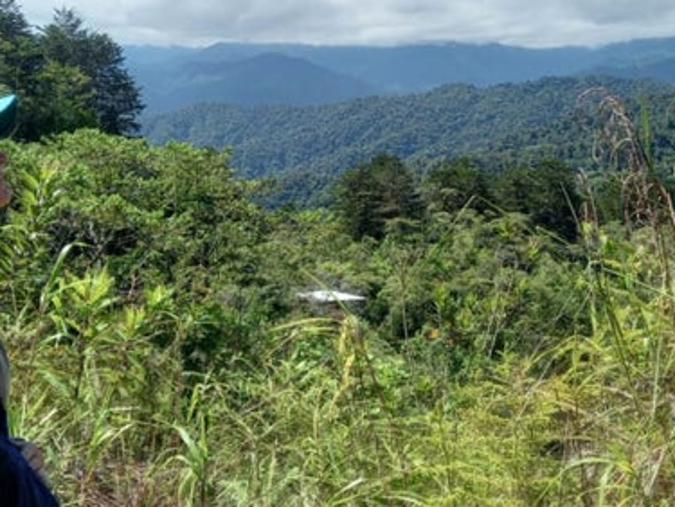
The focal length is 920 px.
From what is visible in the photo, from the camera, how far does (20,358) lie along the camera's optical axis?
3.83m

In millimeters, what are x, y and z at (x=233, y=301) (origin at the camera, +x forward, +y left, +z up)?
(5585, 635, -288)

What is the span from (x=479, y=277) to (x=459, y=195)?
1.50m

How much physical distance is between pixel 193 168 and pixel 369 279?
4176 mm

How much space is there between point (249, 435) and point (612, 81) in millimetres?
1919

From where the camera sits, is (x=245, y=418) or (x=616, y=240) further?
(x=245, y=418)

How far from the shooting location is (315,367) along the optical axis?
14.0 ft

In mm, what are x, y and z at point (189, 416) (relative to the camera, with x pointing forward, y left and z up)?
(3896, 624, -686)

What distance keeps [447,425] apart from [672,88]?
127cm

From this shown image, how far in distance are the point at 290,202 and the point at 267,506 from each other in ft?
29.9

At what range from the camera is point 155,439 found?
386cm

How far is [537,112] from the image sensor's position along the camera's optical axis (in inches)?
2330

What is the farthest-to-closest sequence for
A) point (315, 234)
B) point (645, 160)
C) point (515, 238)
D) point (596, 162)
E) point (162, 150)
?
point (162, 150) → point (315, 234) → point (515, 238) → point (596, 162) → point (645, 160)

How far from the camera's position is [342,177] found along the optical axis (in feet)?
52.0

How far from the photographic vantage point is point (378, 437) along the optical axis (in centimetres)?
336

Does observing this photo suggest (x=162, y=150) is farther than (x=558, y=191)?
Yes

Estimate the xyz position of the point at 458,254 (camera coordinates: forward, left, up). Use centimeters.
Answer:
(452, -59, 0)

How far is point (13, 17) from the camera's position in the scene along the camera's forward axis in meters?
40.1

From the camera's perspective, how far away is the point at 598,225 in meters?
2.66

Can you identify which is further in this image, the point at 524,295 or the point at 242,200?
the point at 242,200

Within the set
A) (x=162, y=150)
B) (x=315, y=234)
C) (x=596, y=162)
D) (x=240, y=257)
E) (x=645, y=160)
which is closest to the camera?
(x=645, y=160)

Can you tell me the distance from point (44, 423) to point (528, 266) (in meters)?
2.12

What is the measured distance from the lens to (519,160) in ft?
21.7
